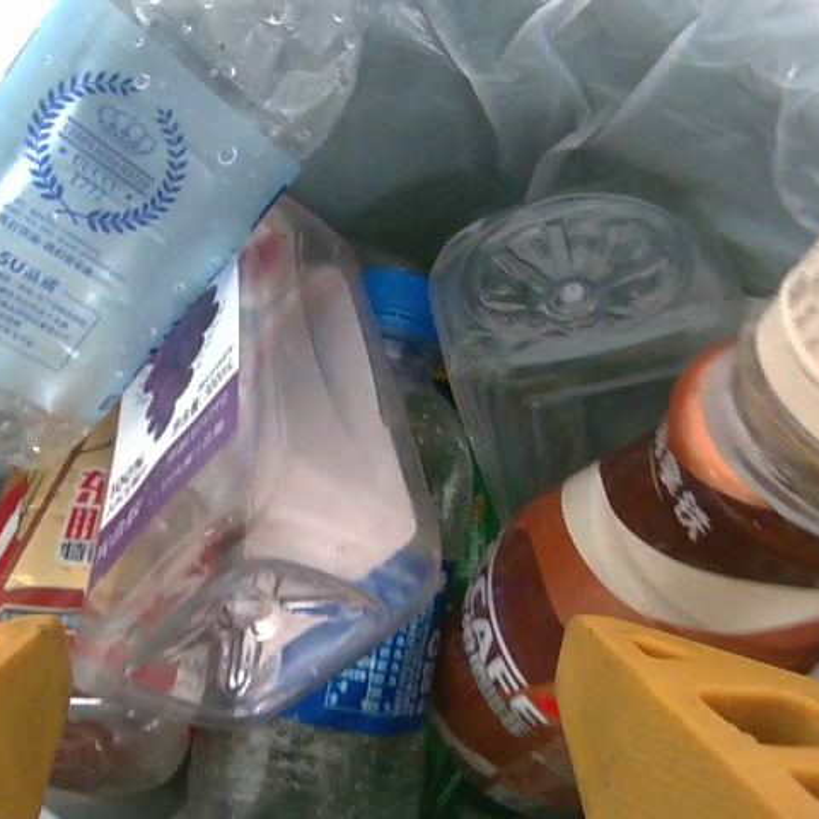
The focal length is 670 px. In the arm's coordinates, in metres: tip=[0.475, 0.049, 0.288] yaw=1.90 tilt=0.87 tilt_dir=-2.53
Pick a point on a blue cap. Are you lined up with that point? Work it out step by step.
Blue cap: pixel (400, 297)
Going straight down, the gripper lands at: (398, 650)
Offset right in the image: about 0.004 m
Offset up in the image: about 0.084 m
Image right, in the arm's axes = (cos(yaw), sin(yaw)) = (cos(1.90), sin(1.90)) = (-0.323, 0.946)
Image up, in the arm's axes = (-sin(yaw), cos(yaw)) = (-0.946, -0.323)
Move = offset right * image right + offset up * image up = 0.004 * (-0.323, 0.946) + 0.084 * (-0.946, -0.323) = (-0.081, -0.023) m
New position = tip + move = (0.475, 0.049) + (-0.081, -0.023) = (0.394, 0.026) m
Distance to move = sqrt((-0.081)^2 + (-0.023)^2) = 0.084 m
Lined up (within 0.02 m)? 0.084 >= 0.02, so no
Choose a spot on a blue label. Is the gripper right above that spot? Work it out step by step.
Blue label: pixel (103, 186)
Going straight down, the gripper lands at: (398, 650)
Offset right in the image: about -0.039 m
Offset up in the image: about 0.081 m
Image right, in the arm's axes = (cos(yaw), sin(yaw)) = (cos(1.90), sin(1.90)) = (-0.323, 0.946)
Image up, in the arm's axes = (-sin(yaw), cos(yaw)) = (-0.946, -0.323)
Move = offset right * image right + offset up * image up = -0.039 * (-0.323, 0.946) + 0.081 * (-0.946, -0.323) = (-0.064, -0.063) m
New position = tip + move = (0.475, 0.049) + (-0.064, -0.063) = (0.411, -0.014) m
Distance to move = sqrt((-0.064)^2 + (-0.063)^2) = 0.090 m
Lined up (within 0.02 m)? 0.090 >= 0.02, so no
